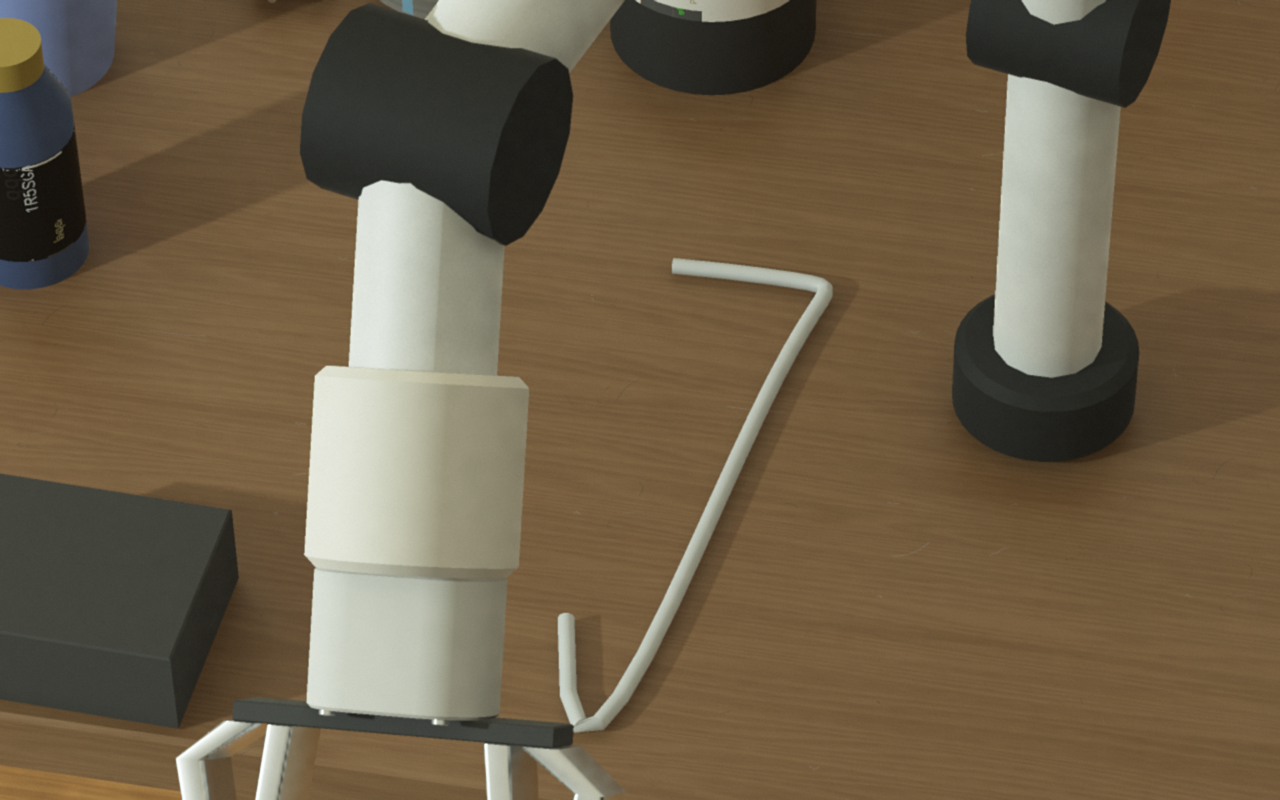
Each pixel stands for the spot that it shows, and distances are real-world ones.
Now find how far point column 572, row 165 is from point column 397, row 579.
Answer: About 65 centimeters.
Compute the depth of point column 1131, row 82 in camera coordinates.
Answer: About 168 centimeters.
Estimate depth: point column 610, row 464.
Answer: About 180 centimeters.
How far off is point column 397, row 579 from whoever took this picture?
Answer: About 130 centimeters.
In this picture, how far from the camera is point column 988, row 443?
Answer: About 180 centimeters.
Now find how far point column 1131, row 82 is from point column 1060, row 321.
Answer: About 12 centimeters.
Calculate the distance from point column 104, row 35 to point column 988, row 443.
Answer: About 43 centimeters.
